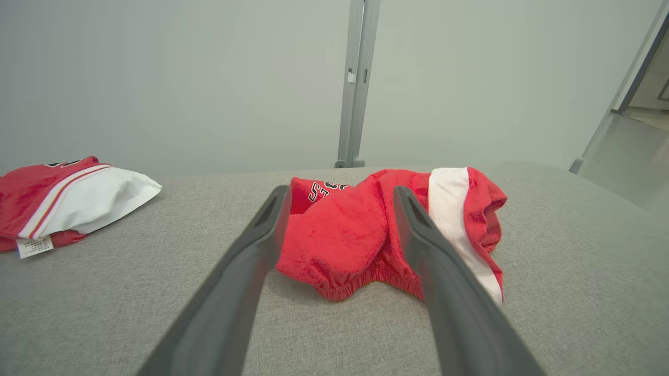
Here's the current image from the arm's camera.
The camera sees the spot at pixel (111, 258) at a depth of 23.6cm.
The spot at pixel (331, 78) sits 60.7cm from the camera.
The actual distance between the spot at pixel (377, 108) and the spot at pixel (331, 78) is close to 15.1cm.
